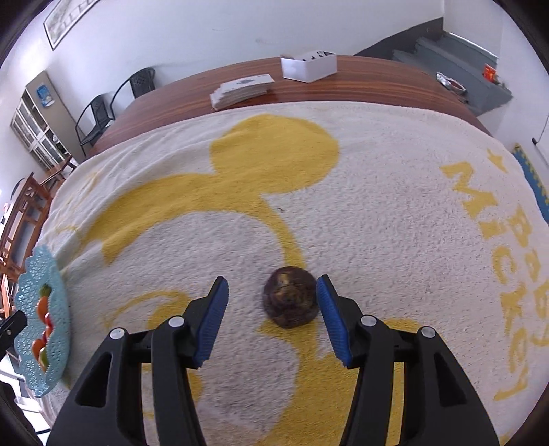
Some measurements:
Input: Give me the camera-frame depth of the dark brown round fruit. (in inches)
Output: 5
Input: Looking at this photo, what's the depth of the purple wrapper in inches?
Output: no purple wrapper visible
